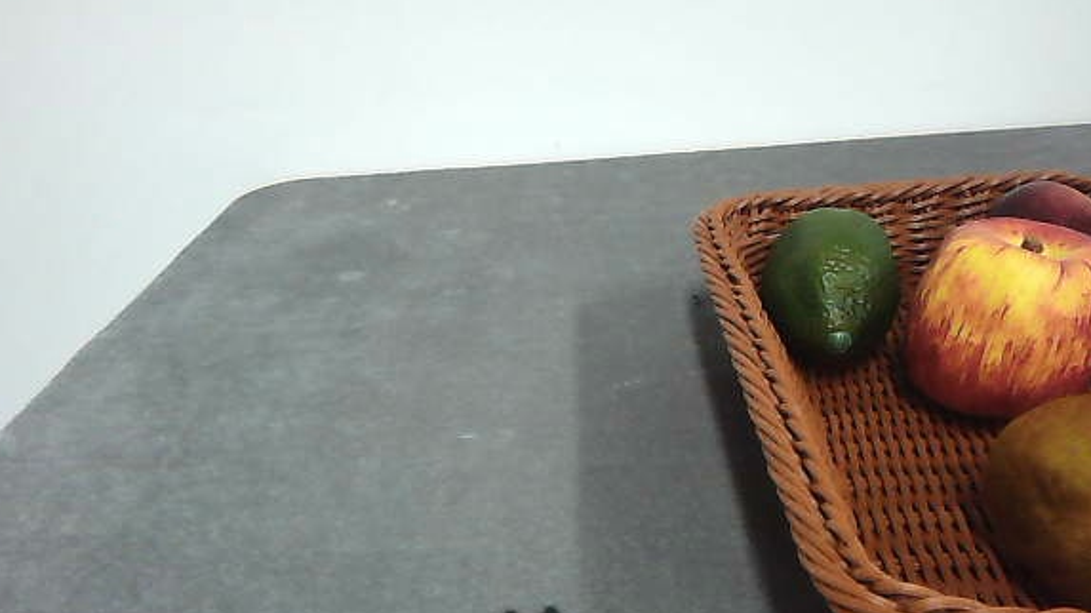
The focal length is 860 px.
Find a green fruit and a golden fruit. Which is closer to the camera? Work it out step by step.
Green fruit: at (831, 280), depth ~ 34.8 cm
Golden fruit: at (1063, 499), depth ~ 24.2 cm
Depths: 24.2 < 34.8
Answer: golden fruit
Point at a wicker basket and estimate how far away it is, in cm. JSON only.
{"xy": [804, 469], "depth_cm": 24.8}
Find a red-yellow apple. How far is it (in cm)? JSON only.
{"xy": [1013, 311], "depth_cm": 29.5}
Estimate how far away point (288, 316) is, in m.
0.497
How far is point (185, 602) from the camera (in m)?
0.302
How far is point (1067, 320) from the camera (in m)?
0.292
